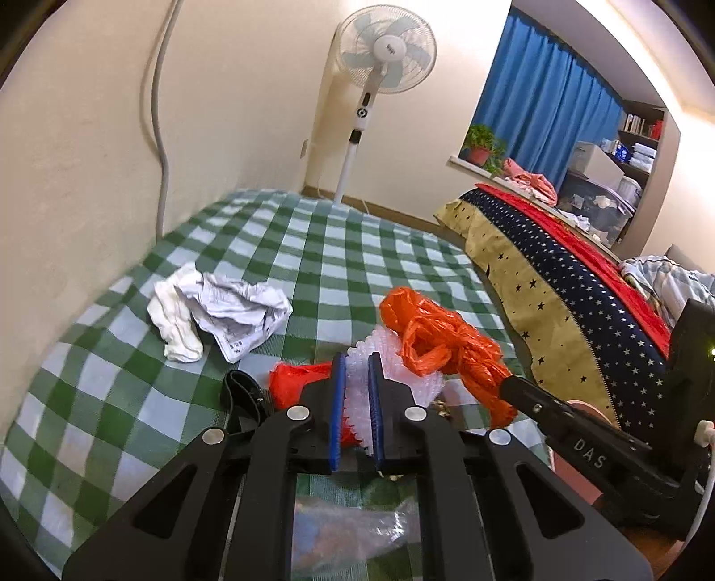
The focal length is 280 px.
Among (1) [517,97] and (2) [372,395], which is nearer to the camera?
(2) [372,395]

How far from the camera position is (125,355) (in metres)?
0.146

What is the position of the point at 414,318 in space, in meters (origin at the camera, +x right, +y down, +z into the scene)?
(0.036, 0.017, 0.172)

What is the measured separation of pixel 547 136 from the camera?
1674mm

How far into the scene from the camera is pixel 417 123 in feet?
4.074

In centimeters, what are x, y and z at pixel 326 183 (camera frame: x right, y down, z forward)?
(-17.6, -60.5, 144.6)

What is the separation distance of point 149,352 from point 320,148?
4.681ft

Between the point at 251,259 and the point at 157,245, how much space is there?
0.120 meters

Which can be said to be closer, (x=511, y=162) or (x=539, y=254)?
(x=539, y=254)

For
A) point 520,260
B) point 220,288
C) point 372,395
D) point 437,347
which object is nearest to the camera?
point 372,395

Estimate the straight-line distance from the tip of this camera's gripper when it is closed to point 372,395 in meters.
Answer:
0.039

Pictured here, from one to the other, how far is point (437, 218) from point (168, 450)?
4.032ft

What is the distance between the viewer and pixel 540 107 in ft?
5.025

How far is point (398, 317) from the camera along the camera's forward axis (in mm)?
179

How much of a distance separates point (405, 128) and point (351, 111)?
302mm

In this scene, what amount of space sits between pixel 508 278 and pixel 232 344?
0.695 metres

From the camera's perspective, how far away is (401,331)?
0.173m

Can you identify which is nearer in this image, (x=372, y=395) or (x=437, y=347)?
(x=372, y=395)

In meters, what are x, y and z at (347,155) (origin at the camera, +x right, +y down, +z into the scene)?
(-0.050, -0.636, 1.175)

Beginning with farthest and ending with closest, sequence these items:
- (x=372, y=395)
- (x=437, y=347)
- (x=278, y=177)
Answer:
1. (x=278, y=177)
2. (x=437, y=347)
3. (x=372, y=395)

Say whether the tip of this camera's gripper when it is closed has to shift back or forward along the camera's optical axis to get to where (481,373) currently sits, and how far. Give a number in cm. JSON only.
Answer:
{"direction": "forward", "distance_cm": 4.3}

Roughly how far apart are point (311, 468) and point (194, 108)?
389mm

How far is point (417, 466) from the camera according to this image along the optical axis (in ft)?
0.217

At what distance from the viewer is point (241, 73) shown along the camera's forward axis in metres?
0.311

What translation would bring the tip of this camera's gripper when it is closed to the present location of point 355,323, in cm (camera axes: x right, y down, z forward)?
(-0.3, -0.4, 14.1)

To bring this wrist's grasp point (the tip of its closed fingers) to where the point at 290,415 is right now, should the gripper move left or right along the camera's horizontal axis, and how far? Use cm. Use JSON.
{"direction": "left", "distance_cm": 2.0}

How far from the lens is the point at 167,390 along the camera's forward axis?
15.3cm
